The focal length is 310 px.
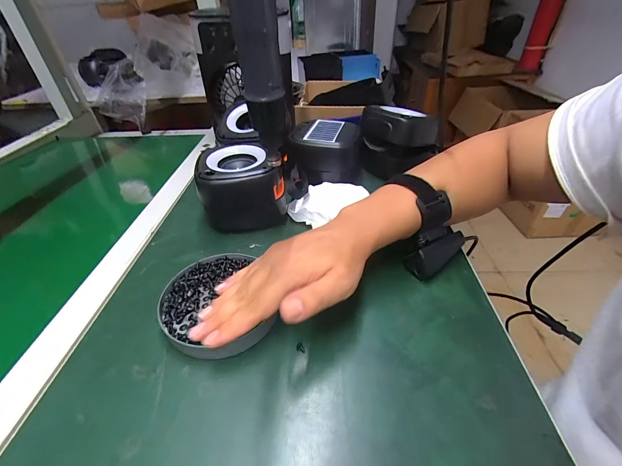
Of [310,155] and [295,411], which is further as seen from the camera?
[310,155]

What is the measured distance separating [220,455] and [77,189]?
0.960 metres

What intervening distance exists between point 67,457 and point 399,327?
0.276 metres

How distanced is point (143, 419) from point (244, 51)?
28.2cm

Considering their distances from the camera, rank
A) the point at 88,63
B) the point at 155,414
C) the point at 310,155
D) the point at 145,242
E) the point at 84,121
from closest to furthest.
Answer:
the point at 155,414 → the point at 145,242 → the point at 310,155 → the point at 84,121 → the point at 88,63

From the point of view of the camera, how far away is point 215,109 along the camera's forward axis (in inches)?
23.58

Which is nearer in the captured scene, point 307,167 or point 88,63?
point 307,167

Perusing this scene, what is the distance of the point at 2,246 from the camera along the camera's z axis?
2.755 ft

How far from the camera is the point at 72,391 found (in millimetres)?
249

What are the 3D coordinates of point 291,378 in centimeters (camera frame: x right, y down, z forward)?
(-1.6, 12.2, 25.6)

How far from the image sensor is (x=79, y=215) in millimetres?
929

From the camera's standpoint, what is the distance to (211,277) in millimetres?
325

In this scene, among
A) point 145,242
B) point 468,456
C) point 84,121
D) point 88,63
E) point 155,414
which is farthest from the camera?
point 88,63

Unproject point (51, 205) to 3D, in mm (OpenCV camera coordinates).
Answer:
(-739, -79, 871)

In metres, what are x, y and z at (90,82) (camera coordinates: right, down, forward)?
(-0.734, -0.500, 1.016)

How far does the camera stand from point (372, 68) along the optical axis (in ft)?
3.360

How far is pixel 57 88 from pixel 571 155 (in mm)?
1042

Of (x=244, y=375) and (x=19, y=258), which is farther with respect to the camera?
(x=19, y=258)

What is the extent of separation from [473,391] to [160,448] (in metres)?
0.240

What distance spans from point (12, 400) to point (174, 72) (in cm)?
101.1

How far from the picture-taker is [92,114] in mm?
872

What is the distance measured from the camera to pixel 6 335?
2.873 feet

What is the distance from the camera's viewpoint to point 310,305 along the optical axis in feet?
0.768
